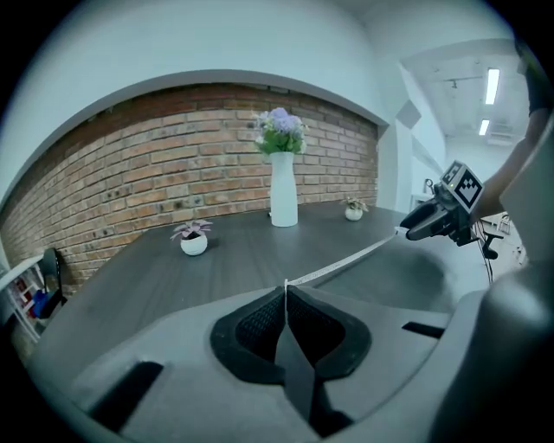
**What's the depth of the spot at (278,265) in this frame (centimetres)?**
23.5 centimetres.

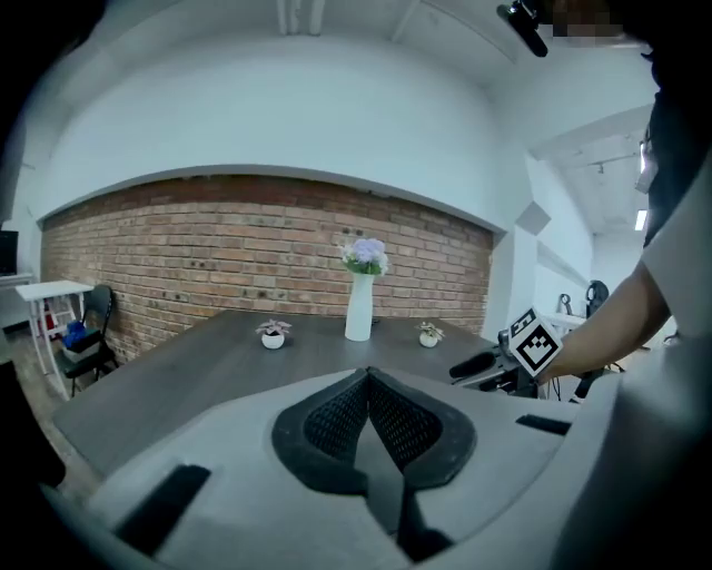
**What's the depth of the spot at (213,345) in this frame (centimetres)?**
37.4 centimetres.

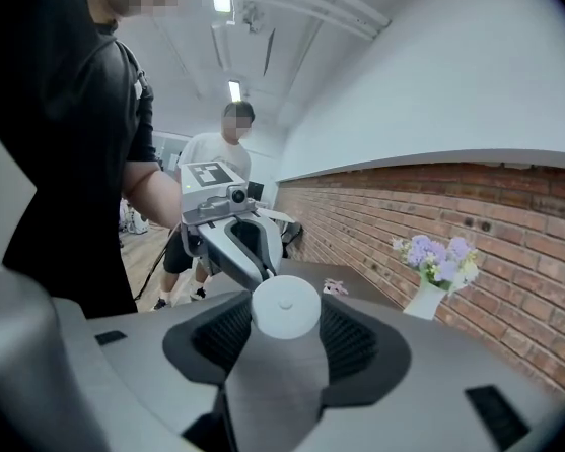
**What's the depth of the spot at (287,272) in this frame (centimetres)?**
70.4 centimetres.

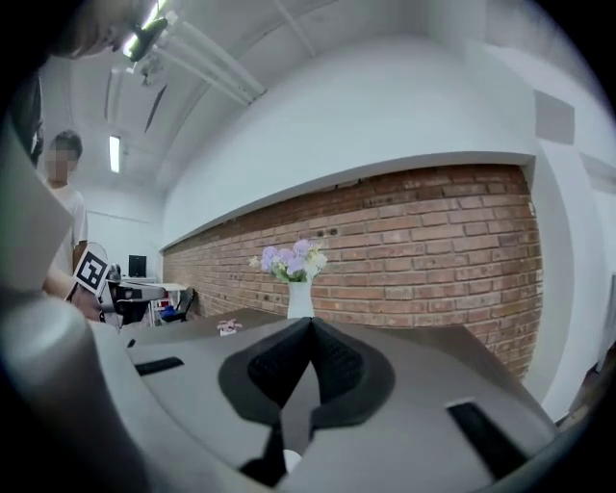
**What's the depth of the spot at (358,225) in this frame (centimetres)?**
64.4 centimetres.

